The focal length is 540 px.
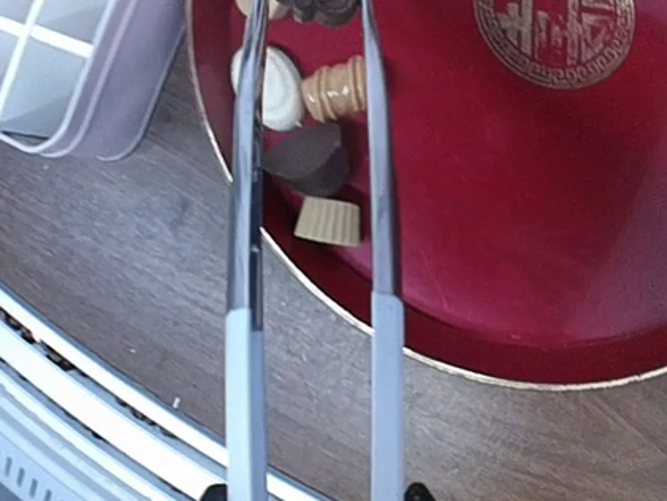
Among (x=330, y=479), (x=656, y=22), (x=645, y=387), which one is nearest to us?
(x=656, y=22)

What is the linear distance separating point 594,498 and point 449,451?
0.257 feet

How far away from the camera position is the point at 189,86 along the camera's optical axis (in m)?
0.230

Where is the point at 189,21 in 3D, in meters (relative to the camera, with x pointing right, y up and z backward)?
(-0.058, 0.092, -0.197)

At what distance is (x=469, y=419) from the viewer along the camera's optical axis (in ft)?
0.736

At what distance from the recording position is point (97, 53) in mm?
177

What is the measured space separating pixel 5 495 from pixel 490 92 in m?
0.362

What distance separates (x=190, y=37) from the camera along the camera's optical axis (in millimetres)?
197

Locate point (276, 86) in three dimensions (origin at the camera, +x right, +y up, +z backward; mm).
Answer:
(-22, 65, -206)

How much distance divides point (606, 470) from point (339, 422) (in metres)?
0.128

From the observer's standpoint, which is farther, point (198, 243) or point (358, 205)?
point (198, 243)

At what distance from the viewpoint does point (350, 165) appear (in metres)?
0.215

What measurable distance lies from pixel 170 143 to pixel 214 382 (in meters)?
0.113

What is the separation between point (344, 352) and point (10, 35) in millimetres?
225

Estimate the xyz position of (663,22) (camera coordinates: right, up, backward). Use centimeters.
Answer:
(14.1, 9.3, -18.4)

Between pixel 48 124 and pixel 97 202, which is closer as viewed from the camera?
pixel 48 124

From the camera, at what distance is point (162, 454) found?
0.255 metres

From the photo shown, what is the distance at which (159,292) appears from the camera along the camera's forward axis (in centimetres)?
24.4

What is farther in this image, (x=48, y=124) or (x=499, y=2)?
(x=48, y=124)

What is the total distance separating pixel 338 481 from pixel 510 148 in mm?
168

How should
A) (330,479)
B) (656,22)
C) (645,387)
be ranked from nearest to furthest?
(656,22)
(645,387)
(330,479)

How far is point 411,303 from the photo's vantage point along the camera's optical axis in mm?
219

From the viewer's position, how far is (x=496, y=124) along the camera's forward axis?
0.204 m
